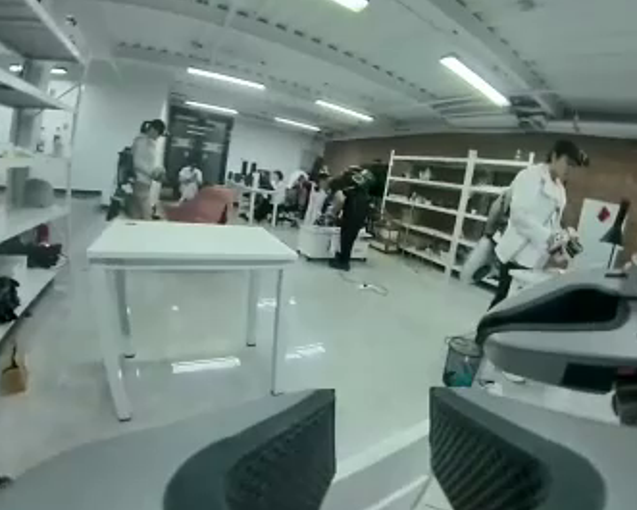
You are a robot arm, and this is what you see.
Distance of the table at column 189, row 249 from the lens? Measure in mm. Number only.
1177
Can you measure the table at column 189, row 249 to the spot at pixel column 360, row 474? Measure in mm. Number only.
1165
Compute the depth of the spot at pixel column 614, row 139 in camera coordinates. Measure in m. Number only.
2.448
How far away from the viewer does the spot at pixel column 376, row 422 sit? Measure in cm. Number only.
135.2
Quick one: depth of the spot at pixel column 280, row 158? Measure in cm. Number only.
600.0
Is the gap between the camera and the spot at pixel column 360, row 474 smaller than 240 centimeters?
yes
